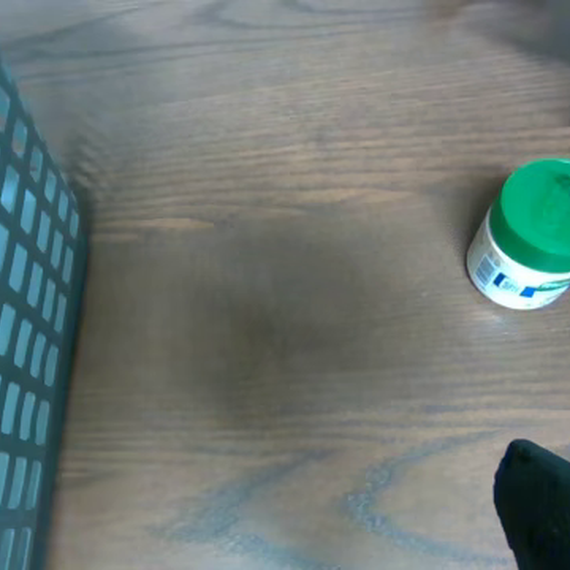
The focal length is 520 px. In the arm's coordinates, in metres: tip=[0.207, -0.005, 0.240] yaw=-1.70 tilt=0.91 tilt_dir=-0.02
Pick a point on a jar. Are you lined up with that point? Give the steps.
Jar: at (550, 228)
Where the gripper would land if it went straight down: (294, 513)
Gap right in the picture ≈ 0.151 m
Gap up in the picture ≈ 0.145 m
Picture right, in the arm's axes = (cos(yaw), sin(yaw)) = (cos(-1.70), sin(-1.70)) = (-0.129, -0.992)
Picture up, in the arm's axes = (-sin(yaw), cos(yaw)) = (0.992, -0.129)
Move = gap right · picture right + gap up · picture up = 0.151 · (-0.129, -0.992) + 0.145 · (0.992, -0.129) = (0.124, -0.168) m
Goal = tip + move = (0.207, -0.005) + (0.124, -0.168) = (0.331, -0.173) m
Length of the move = √(0.124² + (-0.168)²) = 0.209 m
Lined up (within 0.02 m)? 0.209 ≥ 0.02, so no
